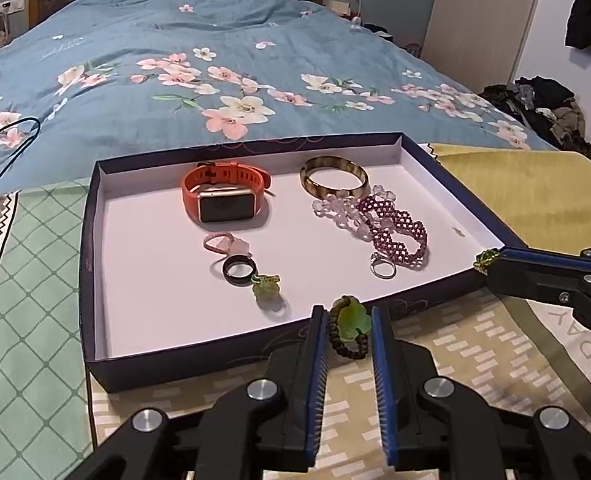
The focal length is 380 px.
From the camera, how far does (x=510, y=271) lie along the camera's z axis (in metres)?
0.149

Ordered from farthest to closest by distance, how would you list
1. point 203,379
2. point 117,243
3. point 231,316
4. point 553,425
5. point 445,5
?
point 445,5 > point 117,243 > point 231,316 > point 203,379 > point 553,425

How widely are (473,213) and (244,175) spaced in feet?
0.641

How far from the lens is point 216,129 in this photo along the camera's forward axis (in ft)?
1.664

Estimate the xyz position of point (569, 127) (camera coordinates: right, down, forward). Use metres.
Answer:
(1.207, -0.495, 1.300)

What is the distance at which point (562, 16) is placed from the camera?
1257 mm

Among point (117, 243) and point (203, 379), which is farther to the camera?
point (117, 243)

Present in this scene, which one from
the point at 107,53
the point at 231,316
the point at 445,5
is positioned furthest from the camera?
the point at 445,5

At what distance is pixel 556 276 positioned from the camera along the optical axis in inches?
5.28

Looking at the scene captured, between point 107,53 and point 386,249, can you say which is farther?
point 107,53

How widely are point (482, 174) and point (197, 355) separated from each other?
0.354 meters

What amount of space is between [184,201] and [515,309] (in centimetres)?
25.7

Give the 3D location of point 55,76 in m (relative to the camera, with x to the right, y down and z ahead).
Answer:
(-0.575, -0.362, 0.688)

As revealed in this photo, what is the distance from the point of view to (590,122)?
1276mm

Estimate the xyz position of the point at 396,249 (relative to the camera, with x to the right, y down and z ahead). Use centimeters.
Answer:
(7.2, 0.7, 26.3)

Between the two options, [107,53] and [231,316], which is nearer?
[231,316]

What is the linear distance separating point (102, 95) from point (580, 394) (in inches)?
27.73

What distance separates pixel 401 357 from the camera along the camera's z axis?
0.091 metres

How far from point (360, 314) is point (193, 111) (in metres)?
0.484

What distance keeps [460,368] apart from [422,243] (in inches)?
4.10

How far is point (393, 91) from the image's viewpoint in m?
0.842

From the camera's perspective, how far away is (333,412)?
0.178 metres

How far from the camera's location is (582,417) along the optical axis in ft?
0.549
